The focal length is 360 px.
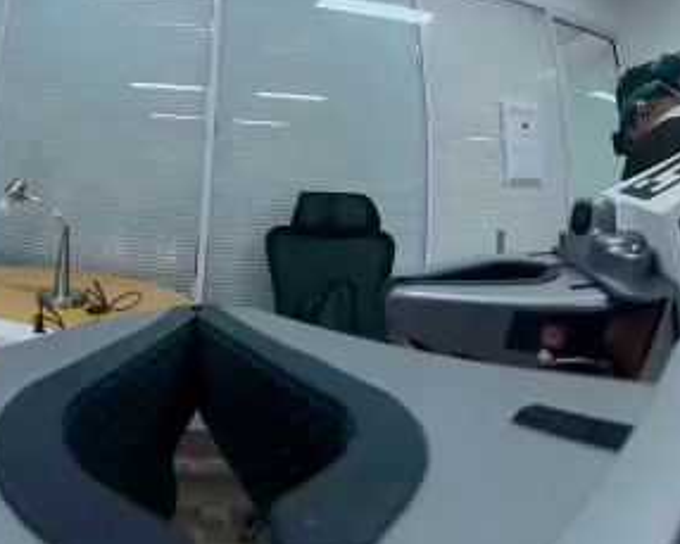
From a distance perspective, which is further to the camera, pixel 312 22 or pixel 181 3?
pixel 312 22

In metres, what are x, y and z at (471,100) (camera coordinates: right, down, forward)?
(0.773, -0.860, 1.902)

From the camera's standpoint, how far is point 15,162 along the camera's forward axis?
109.3 cm

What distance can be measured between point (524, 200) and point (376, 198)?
38.40 inches

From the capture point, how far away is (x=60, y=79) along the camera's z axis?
107.8cm

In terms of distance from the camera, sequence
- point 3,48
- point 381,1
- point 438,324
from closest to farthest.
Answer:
1. point 438,324
2. point 3,48
3. point 381,1

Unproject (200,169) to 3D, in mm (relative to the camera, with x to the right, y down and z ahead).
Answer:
(-581, -421, 1427)

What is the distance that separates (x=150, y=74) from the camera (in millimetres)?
1240

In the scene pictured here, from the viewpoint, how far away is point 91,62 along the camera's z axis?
1.12 metres

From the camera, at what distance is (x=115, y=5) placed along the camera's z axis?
1.09m

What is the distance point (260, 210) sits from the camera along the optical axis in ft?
5.14

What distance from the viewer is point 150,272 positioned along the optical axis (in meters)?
1.45

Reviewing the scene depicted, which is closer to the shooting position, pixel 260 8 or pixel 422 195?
pixel 260 8

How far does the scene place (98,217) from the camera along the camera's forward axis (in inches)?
51.33

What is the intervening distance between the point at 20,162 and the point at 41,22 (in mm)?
716

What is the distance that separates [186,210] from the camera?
1.44 metres

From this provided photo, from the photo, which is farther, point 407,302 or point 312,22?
point 312,22

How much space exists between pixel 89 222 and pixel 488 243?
6.639 feet

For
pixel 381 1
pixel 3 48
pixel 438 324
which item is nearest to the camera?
pixel 438 324

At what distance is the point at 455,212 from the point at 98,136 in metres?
1.80

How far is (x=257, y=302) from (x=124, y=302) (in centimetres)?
66.4

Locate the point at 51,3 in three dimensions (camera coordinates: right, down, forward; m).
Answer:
(-1.278, -1.192, 0.950)

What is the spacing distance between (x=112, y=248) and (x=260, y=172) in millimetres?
744
